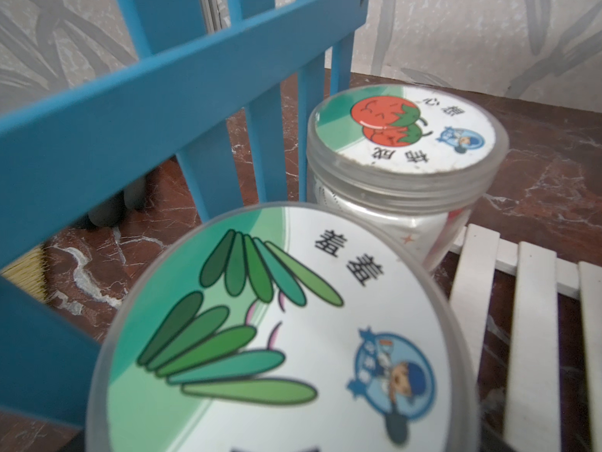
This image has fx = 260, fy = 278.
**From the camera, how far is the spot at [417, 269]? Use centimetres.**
7.0 centimetres

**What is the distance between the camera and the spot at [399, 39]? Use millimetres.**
433 millimetres

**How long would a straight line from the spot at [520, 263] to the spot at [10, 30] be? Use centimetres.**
65.4 centimetres

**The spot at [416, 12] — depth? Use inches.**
15.9 inches

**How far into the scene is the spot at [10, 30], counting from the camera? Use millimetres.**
349 millimetres

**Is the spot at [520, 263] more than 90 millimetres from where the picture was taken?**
yes

